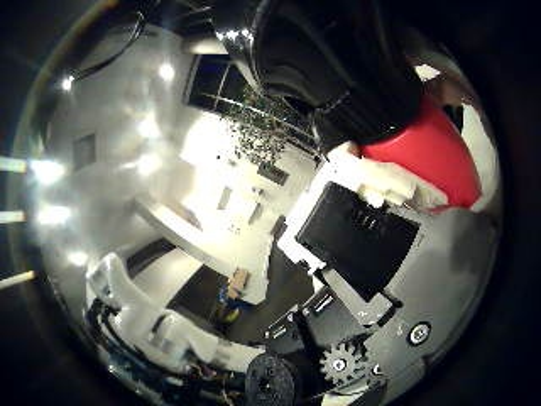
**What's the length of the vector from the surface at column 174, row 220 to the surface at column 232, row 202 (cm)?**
156.3 cm.

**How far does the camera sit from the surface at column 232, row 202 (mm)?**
3418 mm.

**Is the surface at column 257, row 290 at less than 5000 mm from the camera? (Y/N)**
Y.

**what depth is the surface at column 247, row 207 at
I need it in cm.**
343.8 cm.

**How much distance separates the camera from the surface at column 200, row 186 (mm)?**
3316 mm.

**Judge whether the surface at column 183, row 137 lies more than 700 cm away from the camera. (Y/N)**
N.

